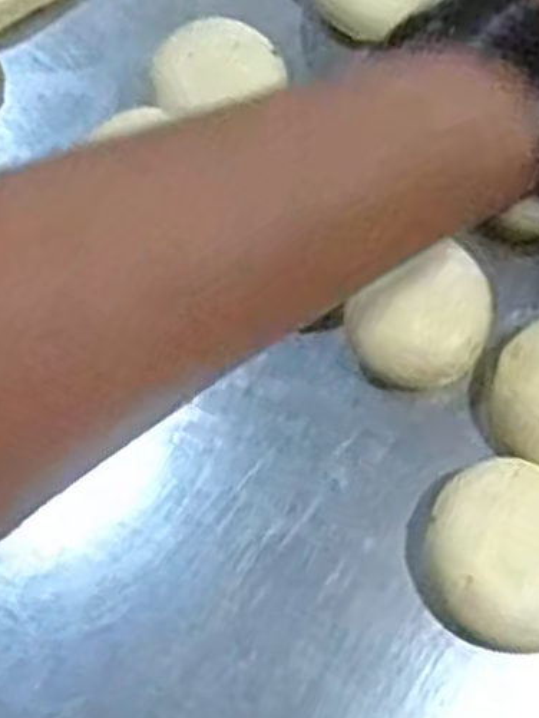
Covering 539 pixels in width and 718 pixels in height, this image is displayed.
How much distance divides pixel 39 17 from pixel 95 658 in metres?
0.293

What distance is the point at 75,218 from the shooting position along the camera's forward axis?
197 mm

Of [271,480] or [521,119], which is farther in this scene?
[271,480]

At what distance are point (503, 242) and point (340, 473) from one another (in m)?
0.118

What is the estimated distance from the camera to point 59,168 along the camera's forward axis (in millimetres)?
206

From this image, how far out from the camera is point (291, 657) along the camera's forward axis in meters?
0.390

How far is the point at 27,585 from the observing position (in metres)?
0.398

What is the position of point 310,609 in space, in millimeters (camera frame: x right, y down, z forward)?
(14, 91, 395)

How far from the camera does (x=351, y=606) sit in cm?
39.6

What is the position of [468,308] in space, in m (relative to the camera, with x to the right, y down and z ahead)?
(0.076, -0.020, 0.417)

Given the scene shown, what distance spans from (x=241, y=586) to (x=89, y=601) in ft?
0.186

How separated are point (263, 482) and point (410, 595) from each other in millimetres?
68

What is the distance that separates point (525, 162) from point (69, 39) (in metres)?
0.324

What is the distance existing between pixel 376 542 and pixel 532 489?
6.0 cm

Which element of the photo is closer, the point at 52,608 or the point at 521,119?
the point at 521,119

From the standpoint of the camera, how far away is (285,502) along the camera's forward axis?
0.409m

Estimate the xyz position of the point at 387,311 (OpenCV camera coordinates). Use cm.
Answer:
(4.6, -1.9, 41.9)

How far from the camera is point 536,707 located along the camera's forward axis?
0.379m

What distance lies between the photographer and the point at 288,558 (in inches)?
15.82

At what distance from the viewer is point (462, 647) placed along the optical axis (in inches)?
15.21
